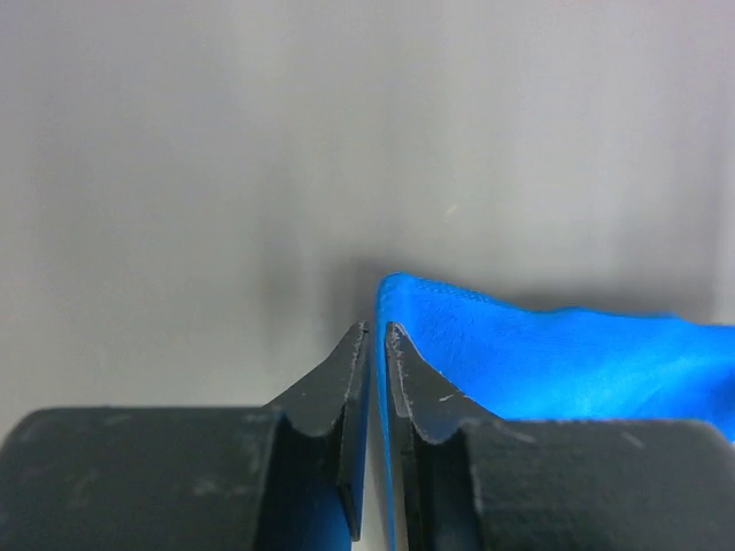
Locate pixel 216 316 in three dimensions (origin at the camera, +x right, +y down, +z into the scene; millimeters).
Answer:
(-58, 15, 166)

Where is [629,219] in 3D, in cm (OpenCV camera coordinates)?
(15.9, -3.5, 27.5)

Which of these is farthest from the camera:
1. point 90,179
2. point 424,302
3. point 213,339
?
point 424,302

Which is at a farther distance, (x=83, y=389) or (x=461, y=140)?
(x=461, y=140)

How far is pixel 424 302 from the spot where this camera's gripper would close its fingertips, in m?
0.053

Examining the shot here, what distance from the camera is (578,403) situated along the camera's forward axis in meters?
0.234

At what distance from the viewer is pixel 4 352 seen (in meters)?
0.137

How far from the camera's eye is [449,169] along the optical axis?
8.25 inches

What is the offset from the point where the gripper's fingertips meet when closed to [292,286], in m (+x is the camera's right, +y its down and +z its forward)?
(-0.033, -0.015, 0.029)

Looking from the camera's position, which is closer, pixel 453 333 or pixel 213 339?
pixel 213 339

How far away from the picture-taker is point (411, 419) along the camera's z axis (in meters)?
0.073

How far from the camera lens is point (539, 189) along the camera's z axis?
0.238 meters

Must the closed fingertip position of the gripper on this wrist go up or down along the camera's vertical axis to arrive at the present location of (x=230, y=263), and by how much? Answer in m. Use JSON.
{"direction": "up", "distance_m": 0.024}

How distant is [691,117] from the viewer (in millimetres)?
298

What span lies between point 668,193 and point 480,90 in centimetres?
16.7

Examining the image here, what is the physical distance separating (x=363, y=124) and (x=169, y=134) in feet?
0.249

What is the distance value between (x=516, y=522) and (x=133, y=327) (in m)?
0.154

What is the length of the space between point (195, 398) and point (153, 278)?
0.154 ft

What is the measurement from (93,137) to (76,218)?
0.027 m

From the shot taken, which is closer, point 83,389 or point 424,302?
point 83,389

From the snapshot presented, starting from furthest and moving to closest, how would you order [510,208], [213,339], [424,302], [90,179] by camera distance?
[510,208], [424,302], [213,339], [90,179]

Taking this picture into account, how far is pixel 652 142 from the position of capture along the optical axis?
28.0 cm

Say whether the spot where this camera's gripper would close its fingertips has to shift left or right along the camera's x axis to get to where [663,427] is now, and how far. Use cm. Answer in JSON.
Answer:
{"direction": "right", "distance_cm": 2.1}

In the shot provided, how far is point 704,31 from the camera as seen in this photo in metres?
0.297

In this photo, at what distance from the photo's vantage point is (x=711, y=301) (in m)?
0.327

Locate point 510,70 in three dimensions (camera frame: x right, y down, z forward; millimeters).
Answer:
(68, -103, 222)

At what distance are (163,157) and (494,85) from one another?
156 mm
